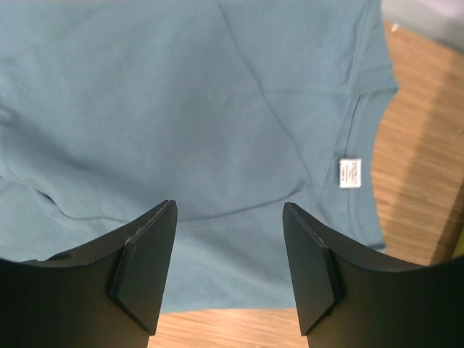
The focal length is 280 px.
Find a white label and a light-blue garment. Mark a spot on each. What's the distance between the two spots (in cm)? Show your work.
White label: pixel (350, 167), depth ≈ 26.3 cm
Light-blue garment: pixel (225, 108), depth ≈ 24.2 cm
Difference in the image plane ≈ 12.6 cm
Depth difference = 26.3 - 24.2 = 2.1 cm
Straight-line distance = √(difference in the image plane² + depth difference²) = √(12.6² + 2.1²) = 12.8 cm
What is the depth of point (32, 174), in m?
0.224
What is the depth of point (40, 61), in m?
0.216
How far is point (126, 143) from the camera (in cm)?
23.3
